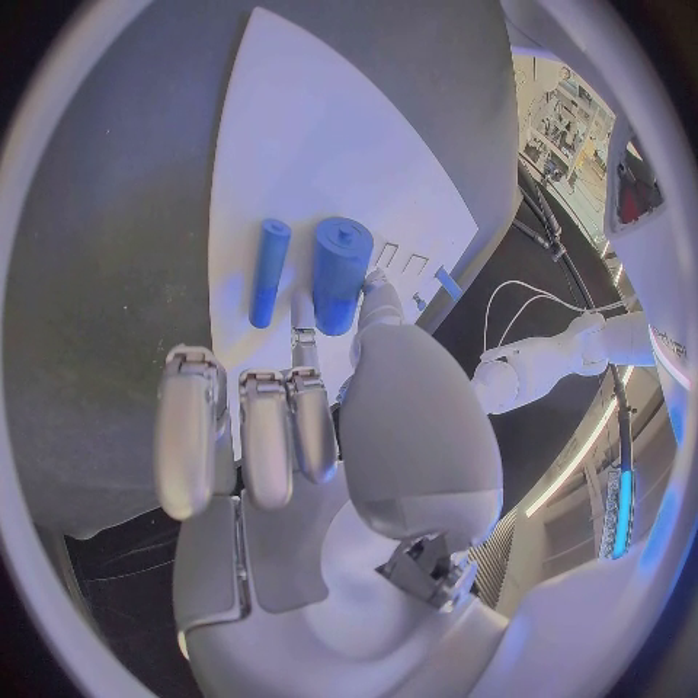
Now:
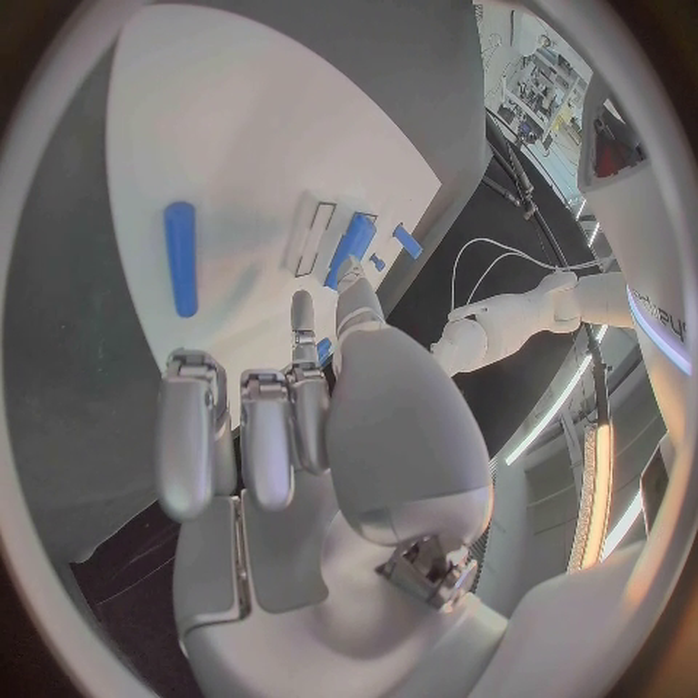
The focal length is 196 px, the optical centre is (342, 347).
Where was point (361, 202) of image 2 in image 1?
[414, 245]
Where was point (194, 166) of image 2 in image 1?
[289, 189]
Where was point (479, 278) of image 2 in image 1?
[510, 320]
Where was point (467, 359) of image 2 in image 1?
[498, 402]
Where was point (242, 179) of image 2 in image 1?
[326, 211]
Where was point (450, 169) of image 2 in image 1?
[487, 214]
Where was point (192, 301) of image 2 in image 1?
[268, 314]
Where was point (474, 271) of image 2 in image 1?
[505, 313]
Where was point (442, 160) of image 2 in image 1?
[481, 206]
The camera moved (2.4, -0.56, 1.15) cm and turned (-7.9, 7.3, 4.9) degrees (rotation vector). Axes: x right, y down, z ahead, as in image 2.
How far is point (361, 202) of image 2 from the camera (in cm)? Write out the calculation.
Match in image 1: (414, 245)
Lens distortion: too large to triangulate
Depth ≈ 16.6 cm
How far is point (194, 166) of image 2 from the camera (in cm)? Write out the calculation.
Match in image 1: (289, 189)
Lens distortion: too large to triangulate
Depth ≈ 5.7 cm
